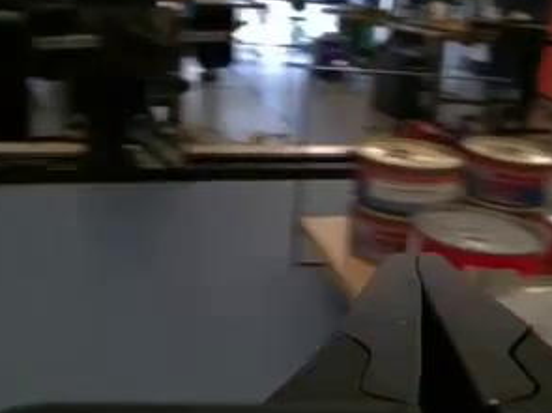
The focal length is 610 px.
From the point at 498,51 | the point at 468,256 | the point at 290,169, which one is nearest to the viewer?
the point at 468,256

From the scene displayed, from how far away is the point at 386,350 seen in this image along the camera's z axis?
7.0 centimetres

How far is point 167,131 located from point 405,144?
16.86 inches

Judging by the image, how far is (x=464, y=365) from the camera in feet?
0.220

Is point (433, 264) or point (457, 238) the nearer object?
point (433, 264)

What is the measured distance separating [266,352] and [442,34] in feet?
13.891

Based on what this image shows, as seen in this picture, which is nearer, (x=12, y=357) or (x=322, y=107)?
(x=12, y=357)

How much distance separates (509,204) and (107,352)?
1.044ft

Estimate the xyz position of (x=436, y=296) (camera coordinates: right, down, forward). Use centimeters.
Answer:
(2.3, 1.3, 8.6)

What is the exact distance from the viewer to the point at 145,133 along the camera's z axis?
784mm

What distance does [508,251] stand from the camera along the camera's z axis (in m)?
0.348

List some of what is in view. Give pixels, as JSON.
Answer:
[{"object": "tins", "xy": [498, 212]}]

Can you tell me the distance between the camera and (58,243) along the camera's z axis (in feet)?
1.908

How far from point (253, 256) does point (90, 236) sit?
0.156 m

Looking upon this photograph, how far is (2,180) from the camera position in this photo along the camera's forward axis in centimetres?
72.1

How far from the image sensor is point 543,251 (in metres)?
0.360

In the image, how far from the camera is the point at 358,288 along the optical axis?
43.4 centimetres

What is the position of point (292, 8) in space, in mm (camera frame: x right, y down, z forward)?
(145, -1614, 4947)
